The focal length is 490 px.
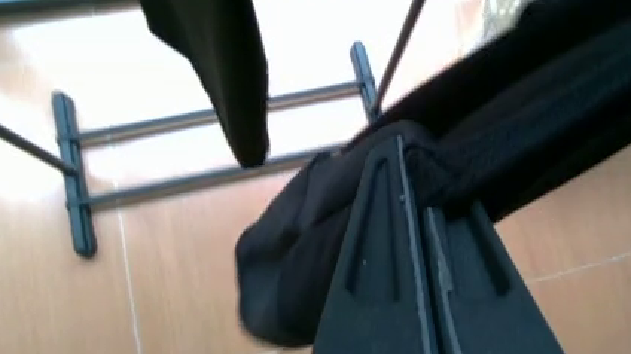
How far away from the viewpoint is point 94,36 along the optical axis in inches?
52.21

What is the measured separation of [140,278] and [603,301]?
3.813ft

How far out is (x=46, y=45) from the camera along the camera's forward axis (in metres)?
1.316

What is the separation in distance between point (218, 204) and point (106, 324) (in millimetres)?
364

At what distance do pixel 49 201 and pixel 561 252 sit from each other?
4.209 ft

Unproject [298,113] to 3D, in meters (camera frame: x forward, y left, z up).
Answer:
(1.289, 0.042, 0.169)

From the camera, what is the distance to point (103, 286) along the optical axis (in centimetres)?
117.8

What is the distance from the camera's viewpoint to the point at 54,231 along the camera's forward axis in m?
1.204

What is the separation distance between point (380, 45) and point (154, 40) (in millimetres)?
602

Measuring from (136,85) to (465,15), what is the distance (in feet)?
3.048

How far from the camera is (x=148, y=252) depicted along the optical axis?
1.199m

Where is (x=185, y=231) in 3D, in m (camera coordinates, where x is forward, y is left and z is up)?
(1.212, 0.309, -0.128)

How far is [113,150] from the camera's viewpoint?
1.254 meters

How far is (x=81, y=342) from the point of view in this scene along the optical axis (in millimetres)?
1149

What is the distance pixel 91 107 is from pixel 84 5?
294 mm

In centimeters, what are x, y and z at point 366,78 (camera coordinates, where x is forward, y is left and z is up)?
(128.7, -13.9, 26.7)

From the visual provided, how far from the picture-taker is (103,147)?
1253 millimetres

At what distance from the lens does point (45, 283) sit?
117.8cm
